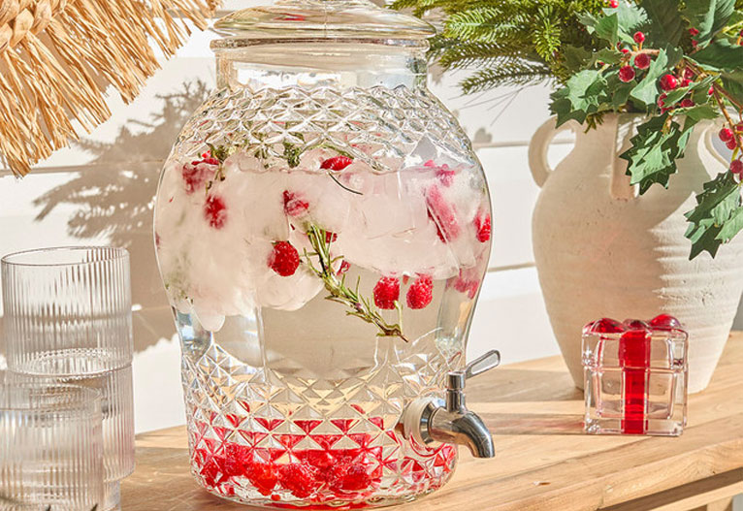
Question: How far is the metal spigot from where the picture was taken? Answer in a sentence.
Answer: The camera is 105.0 centimetres from the metal spigot.

Question: How far is the metal spigot at pixel (x=452, y=413) away from the holly leaf at pixel (x=656, y=151)? Tell me briefly.
Answer: Approximately 26.6 centimetres.

Question: please estimate depth for the glass gift box ornament at pixel (x=635, y=376)
Answer in a sentence.
Answer: It's about 122.3 centimetres away.

Question: does the point at (x=235, y=70) sit further than 200 centimetres away from the lens
Answer: No.

Question: Along the viewing direction, how far away is the point at (x=405, y=179)? Tell me briefly.
Answer: Roughly 105.3 centimetres from the viewpoint.

Question: How far does the holly leaf at pixel (x=656, y=151) lie from the point of view of this shot? Tell me briefly.
Answer: 118.3 centimetres from the camera.

Question: Please give distance of the rosemary sprig at pixel (x=344, y=291) from the pitcher handle at pixel (x=543, y=148). Tell me briefly.
Answer: About 38.1 centimetres apart.

Question: Find out if the rosemary sprig at pixel (x=344, y=291) is farther than 300 centimetres from the camera
Answer: No.

